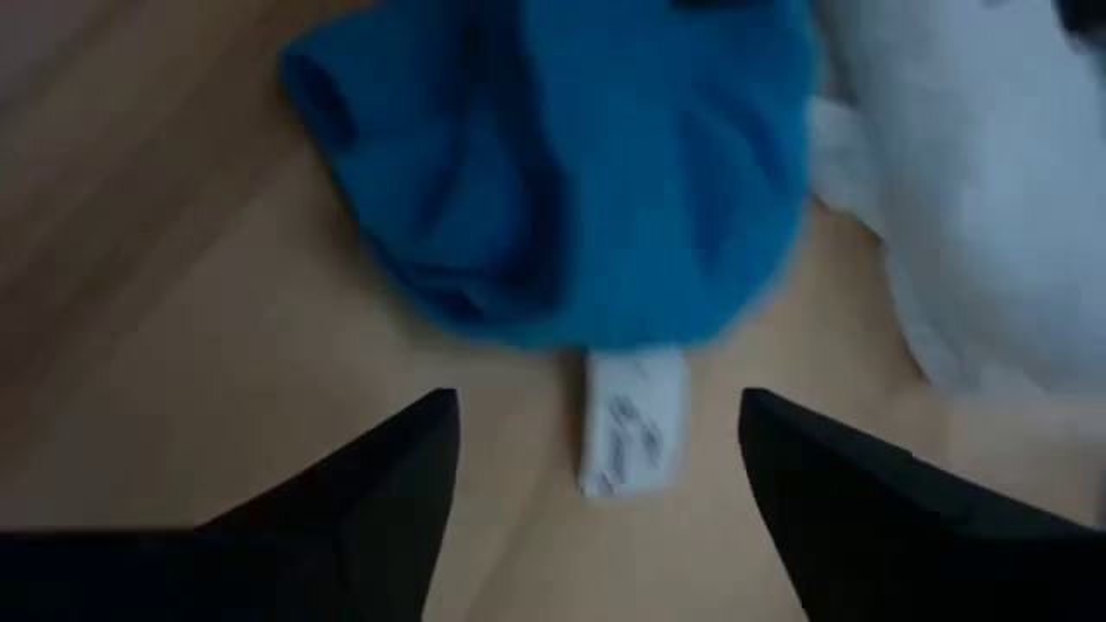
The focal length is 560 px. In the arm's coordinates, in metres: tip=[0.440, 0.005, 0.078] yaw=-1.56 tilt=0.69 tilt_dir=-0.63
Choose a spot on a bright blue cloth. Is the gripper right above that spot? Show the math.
Bright blue cloth: pixel (555, 170)
Going straight down, the gripper lands at: (489, 419)
Error right in the image ≈ 0.002 m
Error up in the image ≈ 0.063 m
Image right, in the arm's axes = (cos(yaw), sin(yaw)) = (cos(-1.56), sin(-1.56)) = (0.011, -1.000)
Image up, in the arm's axes = (-sin(yaw), cos(yaw)) = (1.000, 0.011)
Move = error right * image right + error up * image up = 0.002 * (0.011, -1.000) + 0.063 * (1.000, 0.011) = (0.063, -0.001) m
New position = tip + move = (0.440, 0.005) + (0.063, -0.001) = (0.503, 0.004) m
Distance to move = sqrt(0.063^2 + (-0.001)^2) = 0.063 m
Lined up (within 0.02 m)? 0.063 >= 0.02, so no
